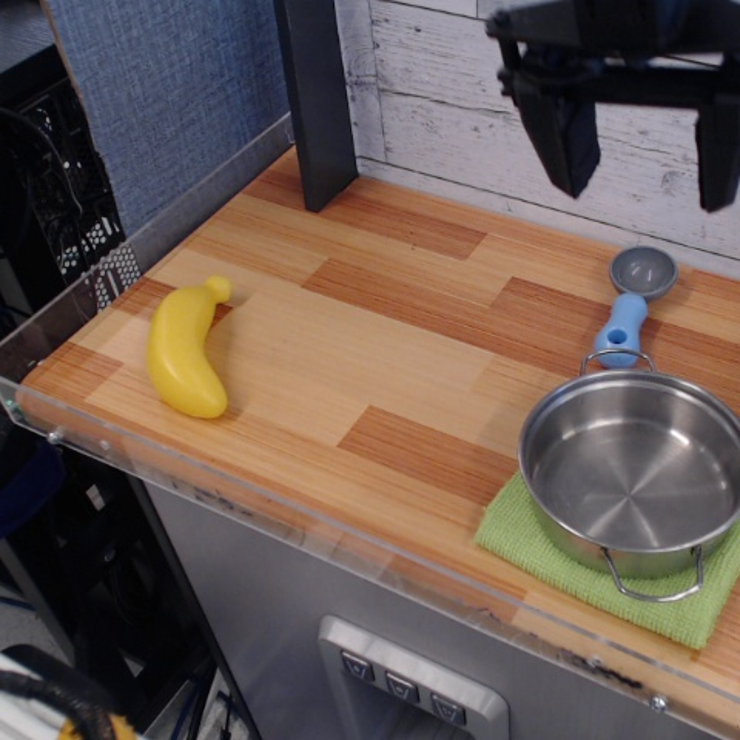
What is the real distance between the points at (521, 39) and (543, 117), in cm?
2.8
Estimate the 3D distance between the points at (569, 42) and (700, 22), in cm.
4.1
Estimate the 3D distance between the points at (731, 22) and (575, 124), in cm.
6.9
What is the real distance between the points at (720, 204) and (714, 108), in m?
0.043
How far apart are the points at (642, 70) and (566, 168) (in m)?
0.046
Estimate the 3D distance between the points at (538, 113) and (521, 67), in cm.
1.7
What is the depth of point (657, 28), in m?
0.280
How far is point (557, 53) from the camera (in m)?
0.320
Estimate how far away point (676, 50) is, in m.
0.284
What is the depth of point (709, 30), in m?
0.285
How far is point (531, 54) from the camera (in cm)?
31.8
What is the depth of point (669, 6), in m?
0.281
